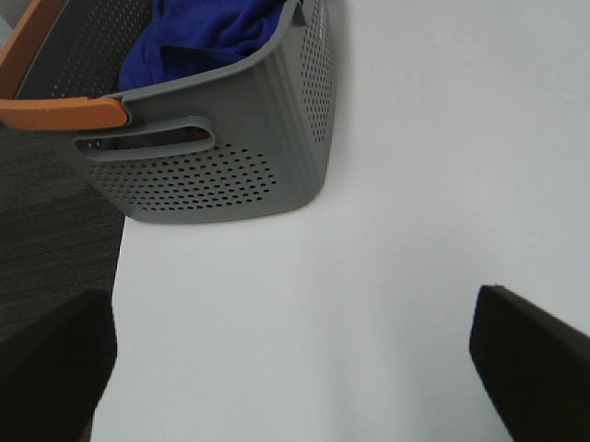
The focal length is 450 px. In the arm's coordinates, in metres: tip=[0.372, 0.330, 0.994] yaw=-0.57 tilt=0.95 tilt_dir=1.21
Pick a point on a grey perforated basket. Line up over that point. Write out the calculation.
Grey perforated basket: pixel (231, 138)
Spot straight below the gripper: (383, 427)
Gap right in the picture ≈ -0.089 m
Gap up in the picture ≈ 0.195 m
Picture right, in the arm's axes = (cos(yaw), sin(yaw)) = (cos(-0.57), sin(-0.57)) = (0.842, -0.540)
Picture up, in the arm's axes = (-sin(yaw), cos(yaw)) = (0.540, 0.842)
Move = gap right × picture right + gap up × picture up = -0.089 × (0.842, -0.540) + 0.195 × (0.540, 0.842) = (0.030, 0.212) m
New position = tip + move = (0.372, 0.330) + (0.030, 0.212) = (0.402, 0.542) m
Length of the move = √(0.030² + 0.212²) = 0.214 m
Lined up before the move (within 0.02 m)? 0.214 ≥ 0.02, so no
